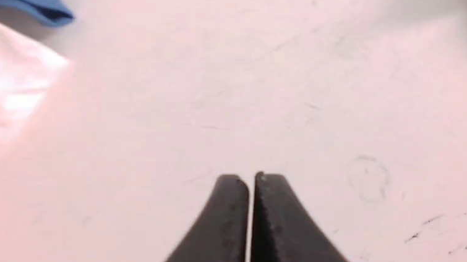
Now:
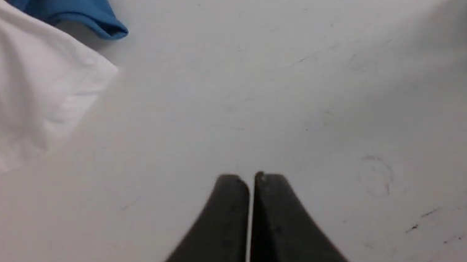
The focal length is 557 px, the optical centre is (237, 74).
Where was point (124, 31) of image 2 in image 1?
[68, 17]
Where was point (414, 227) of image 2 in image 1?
[414, 235]
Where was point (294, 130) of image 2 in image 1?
[274, 127]
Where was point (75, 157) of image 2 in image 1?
[24, 163]
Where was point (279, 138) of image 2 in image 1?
[257, 137]
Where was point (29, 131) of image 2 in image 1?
out of view
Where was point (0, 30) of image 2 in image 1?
out of view
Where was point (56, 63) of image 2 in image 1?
out of view
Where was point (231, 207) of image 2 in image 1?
on the gripper
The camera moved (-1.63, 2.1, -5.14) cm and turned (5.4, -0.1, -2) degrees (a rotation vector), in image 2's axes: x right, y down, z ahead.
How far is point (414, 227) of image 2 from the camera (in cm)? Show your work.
Match in image 1: (414, 235)
Lens distortion: small
Corrected for the turn = (414, 235) rotated by (-5.4, 0.1, 2) degrees = (414, 300)
Parallax in y = 300 - 227 = 73 px
Pixels from centre = 300 - 74 = 226 px
Depth = (focal length * move down - pixels from centre * move ahead) / parallax = (557 * 2.1 - 226 * (-5.14)) / 73 = (1169.7 - (-1161.64)) / 73 = 2331.34 / 73 = 31.9 cm
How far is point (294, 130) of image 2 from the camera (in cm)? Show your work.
Match in image 1: (274, 127)
Lens distortion: small
Corrected for the turn = (274, 127) rotated by (-5.4, 0.1, 2) degrees = (273, 182)
Parallax in y = 182 - 130 = 52 px
Pixels from centre = 182 - 74 = 108 px
Depth = (focal length * move down - pixels from centre * move ahead) / parallax = (557 * 2.1 - 108 * (-5.14)) / 52 = (1169.7 - (-555.12)) / 52 = 1724.82 / 52 = 33.2 cm
